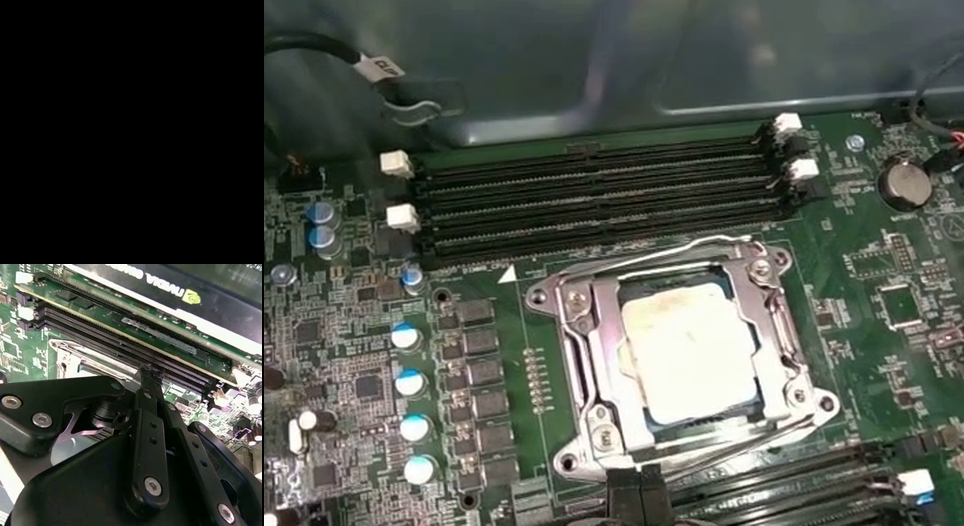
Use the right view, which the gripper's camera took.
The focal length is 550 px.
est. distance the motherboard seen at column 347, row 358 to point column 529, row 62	11.2 cm.
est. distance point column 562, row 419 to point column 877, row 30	17.7 cm.
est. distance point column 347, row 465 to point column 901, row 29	24.0 cm.
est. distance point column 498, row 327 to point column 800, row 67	14.9 cm.
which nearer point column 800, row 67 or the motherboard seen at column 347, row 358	The motherboard seen at column 347, row 358.
